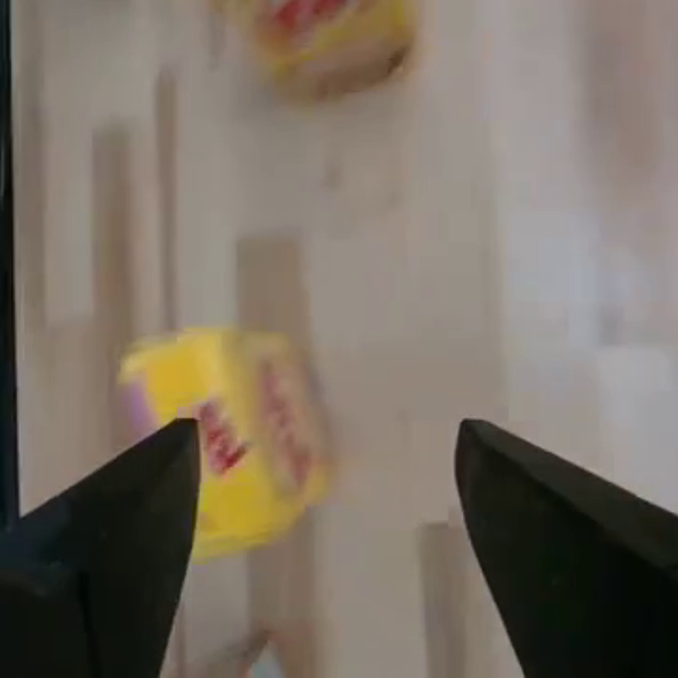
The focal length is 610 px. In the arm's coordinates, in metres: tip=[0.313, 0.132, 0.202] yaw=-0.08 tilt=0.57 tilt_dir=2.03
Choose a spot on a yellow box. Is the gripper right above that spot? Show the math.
Yellow box: at (223, 377)
Spot straight below the gripper: (420, 429)
Gap right in the picture ≈ -0.055 m
Gap up in the picture ≈ 0.018 m
Picture right, in the arm's axes = (cos(yaw), sin(yaw)) = (cos(-0.08), sin(-0.08)) = (0.997, -0.080)
Picture up, in the arm's axes = (-sin(yaw), cos(yaw)) = (0.080, 0.997)
Move = gap right × picture right + gap up × picture up = -0.055 × (0.997, -0.080) + 0.018 × (0.080, 0.997) = (-0.053, 0.022) m
Target = tip + move = (0.313, 0.132) + (-0.053, 0.022) = (0.260, 0.154) m
Distance to move = √((-0.053)² + 0.022²) = 0.057 m
Lined up (within 0.02 m)? 0.057 ≥ 0.02, so no
